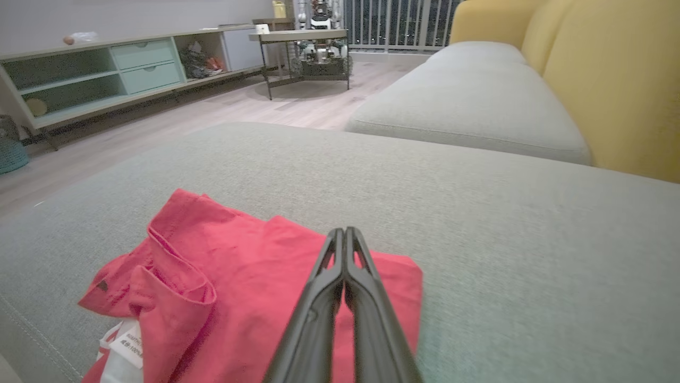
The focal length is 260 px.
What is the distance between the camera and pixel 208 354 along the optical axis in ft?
0.482

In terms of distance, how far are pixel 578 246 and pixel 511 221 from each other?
5.4 cm

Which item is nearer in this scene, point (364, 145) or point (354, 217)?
point (354, 217)

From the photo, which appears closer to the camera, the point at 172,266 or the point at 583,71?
the point at 172,266

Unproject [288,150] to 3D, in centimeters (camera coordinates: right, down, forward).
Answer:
(-7.9, -6.2, 41.0)

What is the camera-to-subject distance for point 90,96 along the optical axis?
6.266ft

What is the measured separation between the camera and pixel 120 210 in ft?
1.009

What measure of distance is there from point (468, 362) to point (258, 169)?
307mm

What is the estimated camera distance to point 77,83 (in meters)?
1.831

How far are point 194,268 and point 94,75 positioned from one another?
2.399 meters

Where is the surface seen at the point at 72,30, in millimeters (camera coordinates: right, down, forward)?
(-1793, -1077, 1658)

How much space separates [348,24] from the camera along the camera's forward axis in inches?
138.84

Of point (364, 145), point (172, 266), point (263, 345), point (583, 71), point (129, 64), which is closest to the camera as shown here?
point (263, 345)

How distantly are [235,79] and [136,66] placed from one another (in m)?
1.135

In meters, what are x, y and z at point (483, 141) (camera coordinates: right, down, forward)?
(0.316, -0.107, 0.574)

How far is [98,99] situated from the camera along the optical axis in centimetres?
191.8

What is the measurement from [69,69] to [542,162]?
2695mm

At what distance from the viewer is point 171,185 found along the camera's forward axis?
340 millimetres

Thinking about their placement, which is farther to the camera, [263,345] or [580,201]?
[580,201]

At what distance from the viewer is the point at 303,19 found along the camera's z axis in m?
2.615

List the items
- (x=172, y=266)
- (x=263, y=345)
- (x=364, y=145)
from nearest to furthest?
(x=263, y=345), (x=172, y=266), (x=364, y=145)

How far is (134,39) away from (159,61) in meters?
0.221

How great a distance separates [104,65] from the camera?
1.823 metres
